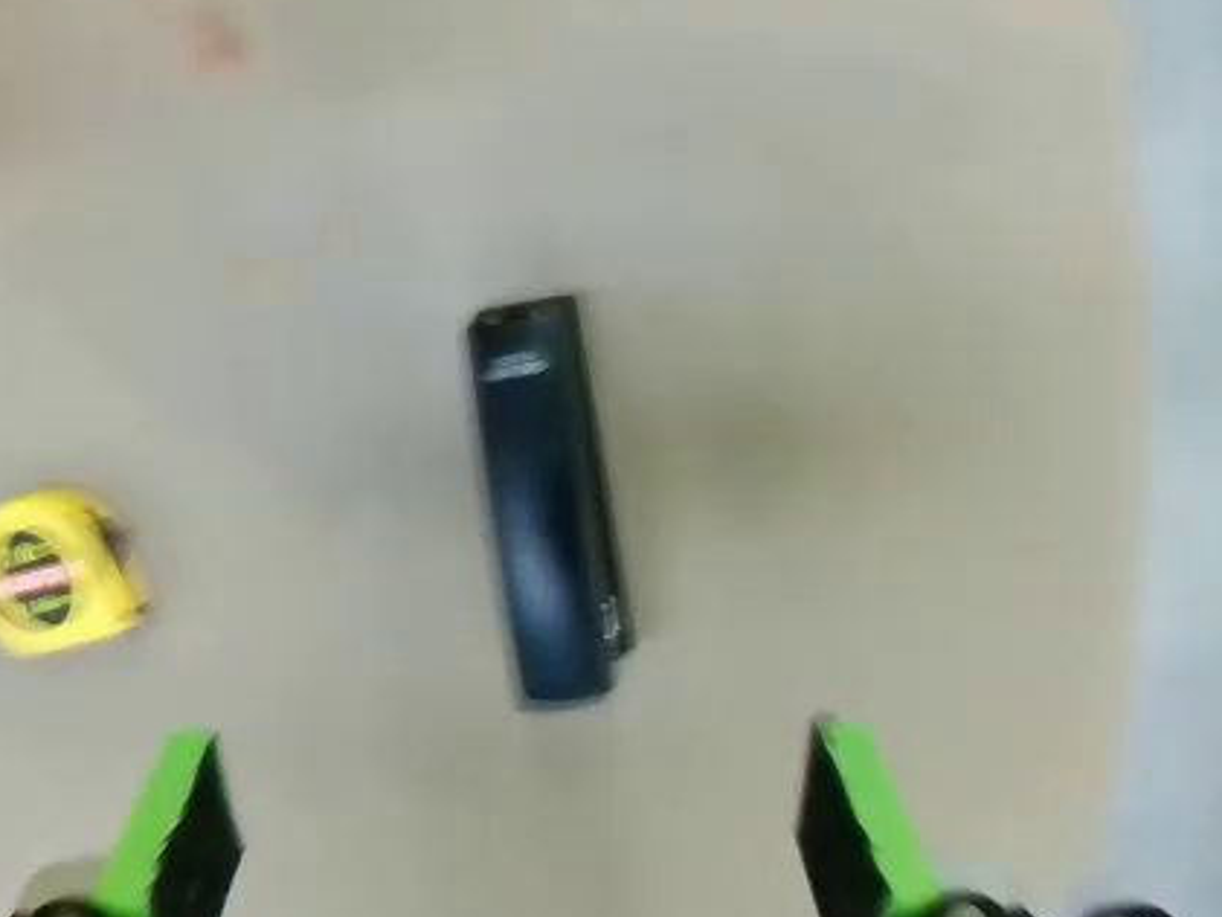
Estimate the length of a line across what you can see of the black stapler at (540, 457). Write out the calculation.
Physical span ≈ 11.6 cm
Edges: (515, 302), (582, 703)
Span in the image = √((582 - 515)² + (703 - 302)²) = 407 px
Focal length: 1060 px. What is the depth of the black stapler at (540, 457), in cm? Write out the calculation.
Distance = focal length × physical span / span in the image = 1060 × 11.6 / 407 = 30.2 cm
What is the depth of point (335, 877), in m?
0.39
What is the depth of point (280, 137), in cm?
32.8
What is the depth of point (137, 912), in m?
0.09
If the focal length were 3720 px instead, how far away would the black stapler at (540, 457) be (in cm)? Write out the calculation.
Distance = focal length × physical span / span in the image = 3720 × 11.6 / 407 = 106.0 cm
